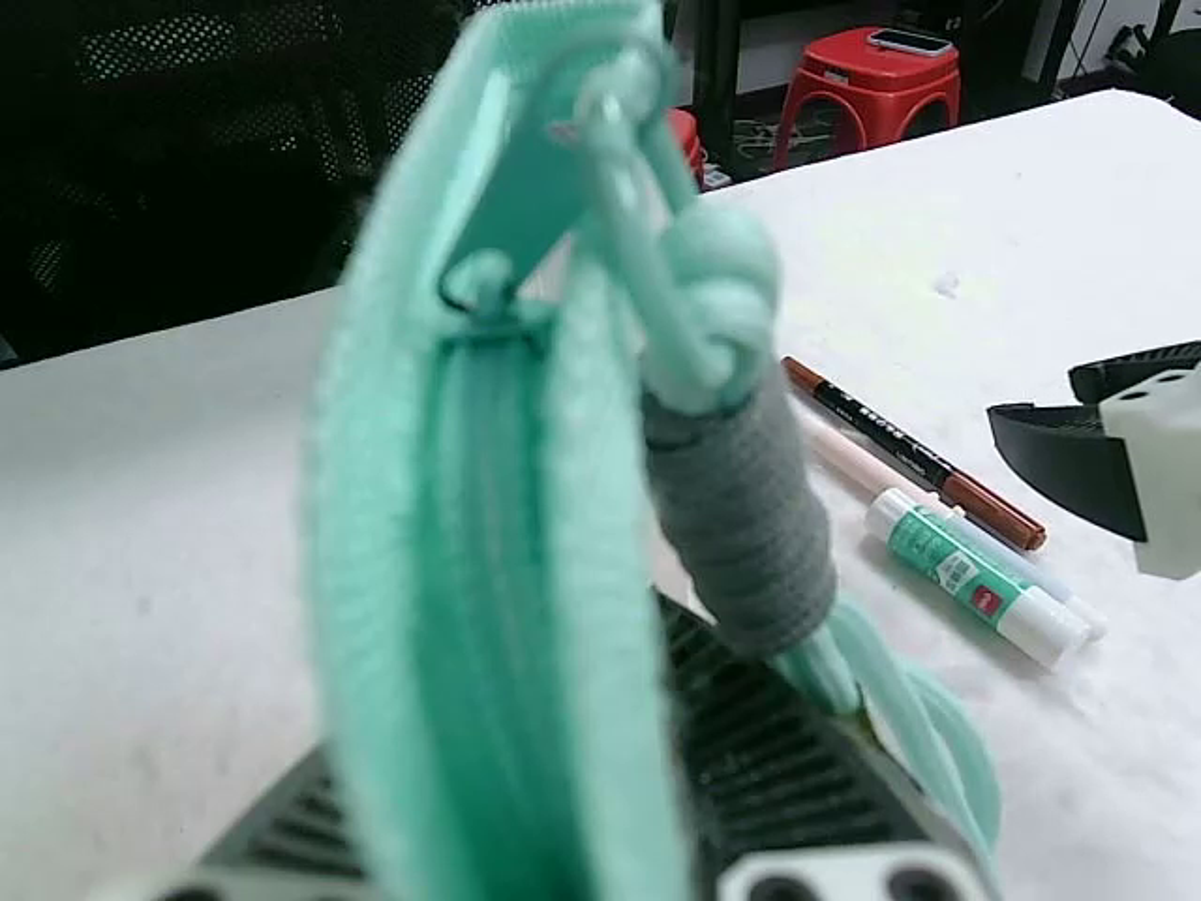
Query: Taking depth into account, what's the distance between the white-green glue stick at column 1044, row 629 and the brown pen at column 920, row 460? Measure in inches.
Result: approx 3.9 inches
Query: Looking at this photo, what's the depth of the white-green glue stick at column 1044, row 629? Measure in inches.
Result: Maybe 12.1 inches.
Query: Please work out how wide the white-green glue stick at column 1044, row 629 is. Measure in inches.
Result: Probably around 0.8 inches.
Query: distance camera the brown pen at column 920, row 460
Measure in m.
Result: The camera is 0.384 metres from the brown pen at column 920, row 460.
